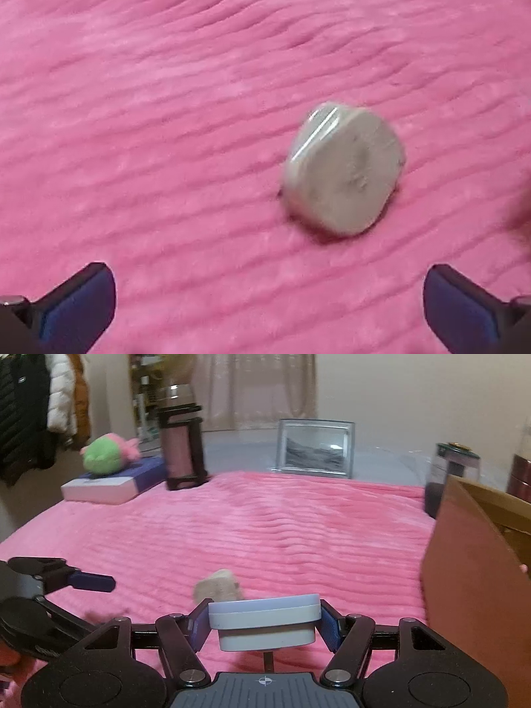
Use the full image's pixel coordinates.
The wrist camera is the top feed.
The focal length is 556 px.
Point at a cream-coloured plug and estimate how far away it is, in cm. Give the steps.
Pixel: (344, 169)
Endpoints: (312, 227), (371, 112)
Apparent span = sqrt((371 - 312)**2 + (227 - 112)**2) = 129 px
Actual span ~ 5.3 cm
Depth = focal length * actual span / apparent span = 556 * 5.3 / 129 = 22.8 cm
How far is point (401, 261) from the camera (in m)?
0.209
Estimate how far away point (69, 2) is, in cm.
39.9
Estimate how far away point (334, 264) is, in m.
0.212
